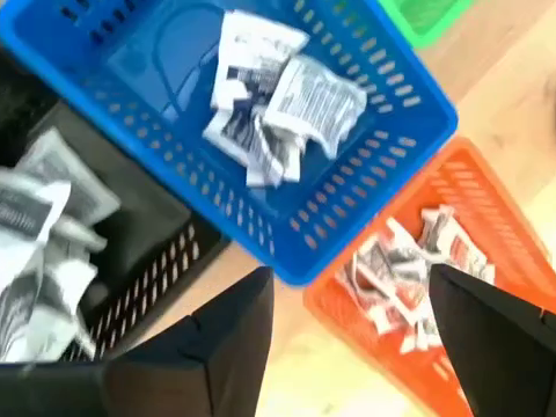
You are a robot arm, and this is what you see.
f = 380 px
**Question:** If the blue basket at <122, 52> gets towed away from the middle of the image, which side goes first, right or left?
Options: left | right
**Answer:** left

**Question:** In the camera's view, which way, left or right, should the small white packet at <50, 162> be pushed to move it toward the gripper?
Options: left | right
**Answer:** right

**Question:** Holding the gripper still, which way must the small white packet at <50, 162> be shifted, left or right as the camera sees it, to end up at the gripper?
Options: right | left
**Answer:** right

